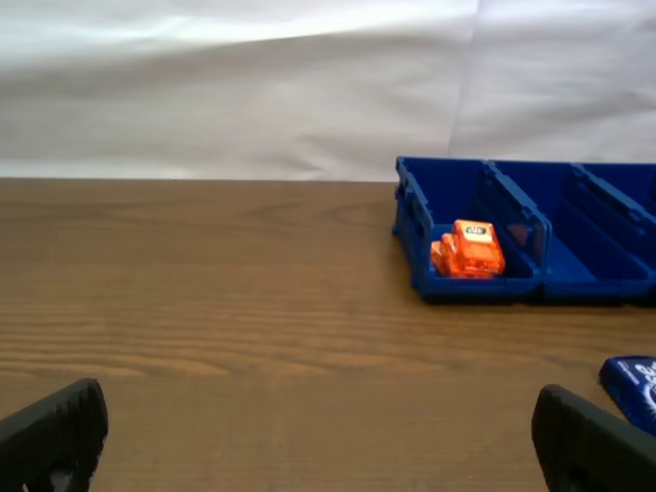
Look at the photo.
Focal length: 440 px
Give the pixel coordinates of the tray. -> 525,284
